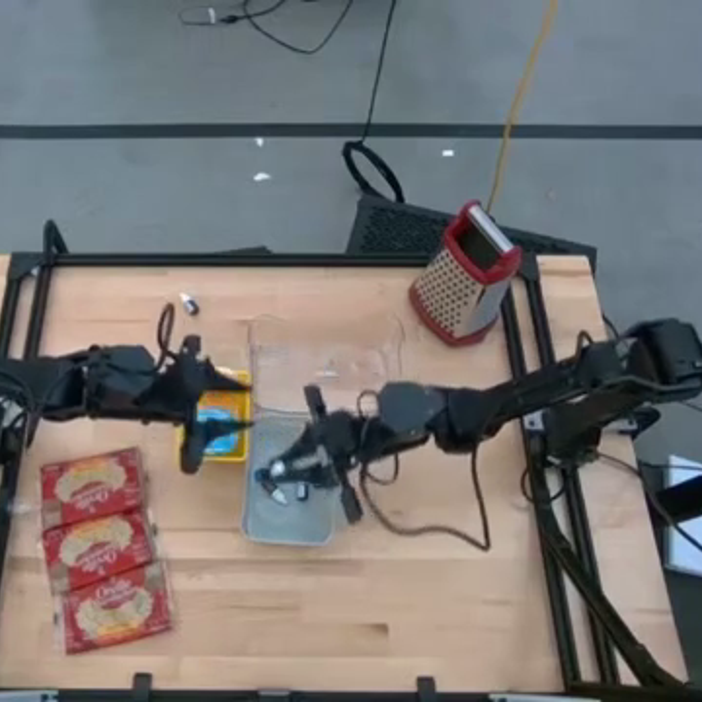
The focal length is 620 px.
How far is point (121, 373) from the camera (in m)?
0.70
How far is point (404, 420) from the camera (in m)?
0.71
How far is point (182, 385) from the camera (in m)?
0.74
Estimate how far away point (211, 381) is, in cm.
83.9
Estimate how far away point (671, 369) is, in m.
0.67
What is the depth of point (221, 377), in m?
0.84
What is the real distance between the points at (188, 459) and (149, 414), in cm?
7.9
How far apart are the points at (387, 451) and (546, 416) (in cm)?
30.2
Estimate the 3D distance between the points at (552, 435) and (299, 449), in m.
0.40
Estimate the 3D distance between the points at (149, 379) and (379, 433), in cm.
29.9
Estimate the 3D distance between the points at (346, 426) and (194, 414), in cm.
19.8
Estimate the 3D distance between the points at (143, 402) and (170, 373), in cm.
5.0
